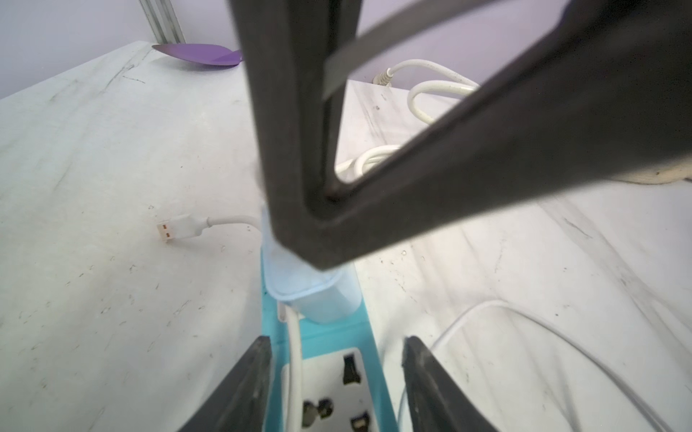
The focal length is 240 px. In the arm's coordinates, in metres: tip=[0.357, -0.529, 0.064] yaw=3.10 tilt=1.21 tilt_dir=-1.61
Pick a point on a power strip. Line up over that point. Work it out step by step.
Power strip: at (337, 399)
Spot straight below the gripper: (342, 349)
Offset right in the image ≈ -0.001 m
Offset up in the image ≈ -0.014 m
Image right, in the arm's axes = (cos(yaw), sin(yaw)) = (cos(3.10), sin(3.10)) = (-0.999, 0.042)
Image up, in the arm's axes = (-sin(yaw), cos(yaw)) = (-0.042, -0.999)
Move = offset right × image right + offset up × image up = -0.001 × (-0.999, 0.042) + (-0.014) × (-0.042, -0.999) = (0.002, 0.014) m
Target = tip + move = (0.357, -0.529) + (0.002, 0.014) = (0.359, -0.515) m
Distance to move = √(0.002² + 0.014²) = 0.014 m
Lined up to begin with (within 0.02 m)? 0.014 < 0.02, so yes
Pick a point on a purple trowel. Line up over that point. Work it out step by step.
Purple trowel: at (227, 56)
Spot straight below the gripper: (342, 349)
Offset right in the image ≈ -0.172 m
Offset up in the image ≈ 0.378 m
Image right, in the arm's axes = (cos(yaw), sin(yaw)) = (cos(3.10), sin(3.10)) = (-0.999, 0.042)
Image up, in the arm's axes = (-sin(yaw), cos(yaw)) = (-0.042, -0.999)
Move = offset right × image right + offset up × image up = -0.172 × (-0.999, 0.042) + 0.378 × (-0.042, -0.999) = (0.156, -0.385) m
Target = tip + move = (0.357, -0.529) + (0.156, -0.385) = (0.513, -0.914) m
Distance to move = √(0.156² + (-0.385)²) = 0.415 m
Lined up to begin with (within 0.02 m)? 0.415 ≥ 0.02, so no
